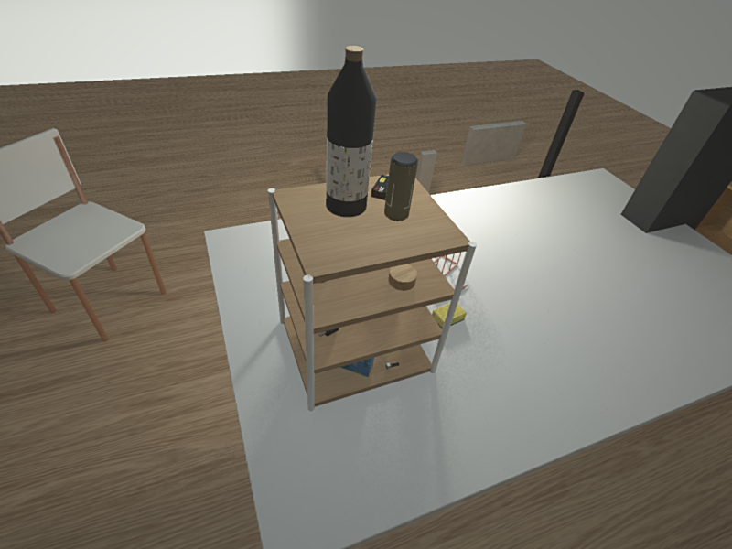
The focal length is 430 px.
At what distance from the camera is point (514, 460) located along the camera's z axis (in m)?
0.995

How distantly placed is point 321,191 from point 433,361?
0.527 m

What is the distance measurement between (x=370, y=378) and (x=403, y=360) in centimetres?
10.9

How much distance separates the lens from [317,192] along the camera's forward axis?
3.114ft

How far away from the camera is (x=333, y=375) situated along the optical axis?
1.106 meters

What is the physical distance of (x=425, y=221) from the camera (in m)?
0.899

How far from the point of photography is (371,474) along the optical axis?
94.8 centimetres

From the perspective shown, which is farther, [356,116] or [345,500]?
[345,500]

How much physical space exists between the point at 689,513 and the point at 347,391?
166.3 centimetres

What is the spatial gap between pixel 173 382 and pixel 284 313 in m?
1.103

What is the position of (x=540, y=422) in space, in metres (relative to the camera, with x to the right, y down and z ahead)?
(0.437, 0.371, 1.072)

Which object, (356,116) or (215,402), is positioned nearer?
(356,116)

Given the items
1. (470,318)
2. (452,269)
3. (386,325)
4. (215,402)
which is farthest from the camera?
(215,402)

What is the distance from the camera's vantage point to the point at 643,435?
77.87 inches

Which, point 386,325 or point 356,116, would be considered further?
point 386,325

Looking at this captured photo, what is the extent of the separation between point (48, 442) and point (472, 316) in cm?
177.8

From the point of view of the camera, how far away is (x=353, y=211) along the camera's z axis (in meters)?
0.883

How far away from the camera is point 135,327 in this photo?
87.01 inches

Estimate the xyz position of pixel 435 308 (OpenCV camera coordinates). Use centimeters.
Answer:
(21.8, 10.7, 132.8)

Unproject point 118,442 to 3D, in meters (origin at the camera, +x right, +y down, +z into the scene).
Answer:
(-1.028, 0.698, 1.775)

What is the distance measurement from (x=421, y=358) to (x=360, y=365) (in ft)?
0.605

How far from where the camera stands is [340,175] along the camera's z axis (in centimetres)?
82.4

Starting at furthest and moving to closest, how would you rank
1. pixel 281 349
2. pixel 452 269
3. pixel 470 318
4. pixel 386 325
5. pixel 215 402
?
pixel 215 402
pixel 452 269
pixel 470 318
pixel 281 349
pixel 386 325
